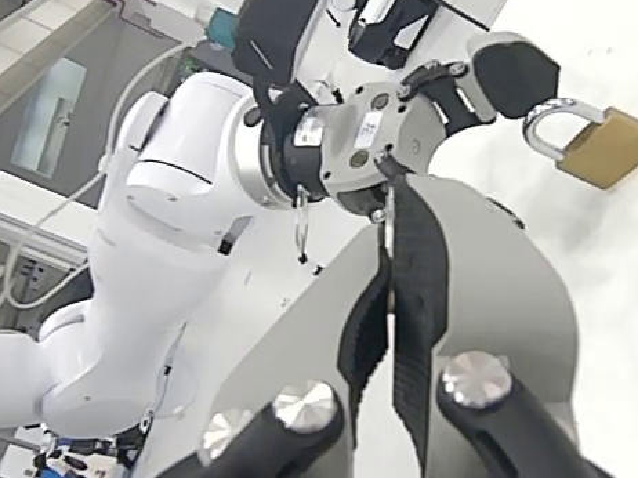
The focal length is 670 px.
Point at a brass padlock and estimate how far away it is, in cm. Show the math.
Pixel: (612, 142)
Endpoints: (571, 175), (603, 110)
Size in pixels = √((603 - 571)² + (175 - 110)²) = 72 px
Physical size ≈ 3.7 cm
Depth = focal length · physical size / size in pixels = 670 · 3.7 / 72 = 34.4 cm
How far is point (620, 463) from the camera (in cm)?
26.5
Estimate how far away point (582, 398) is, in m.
0.303
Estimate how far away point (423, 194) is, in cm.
11.6
